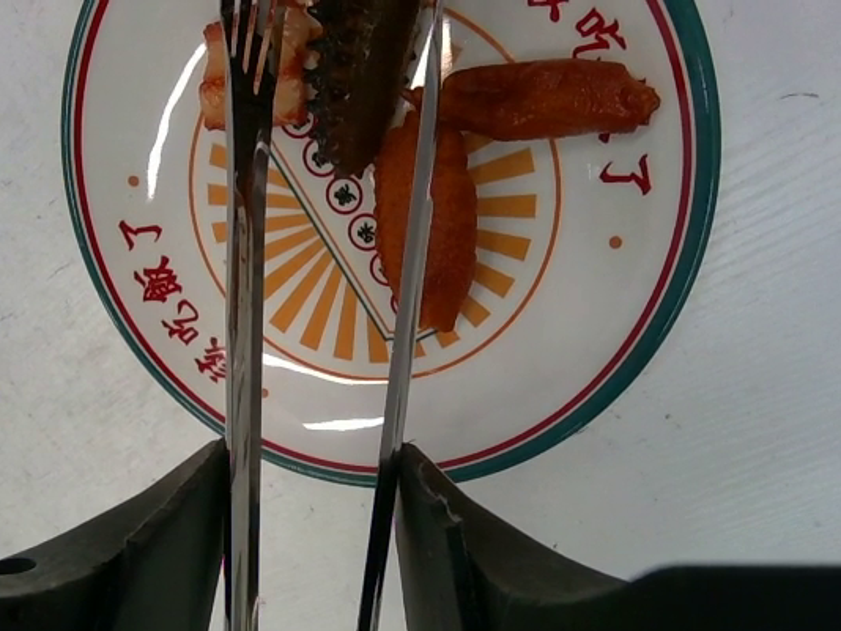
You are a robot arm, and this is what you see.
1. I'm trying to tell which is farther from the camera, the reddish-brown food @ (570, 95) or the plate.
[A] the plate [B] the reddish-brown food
A
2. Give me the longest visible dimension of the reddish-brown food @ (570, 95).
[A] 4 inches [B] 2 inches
B
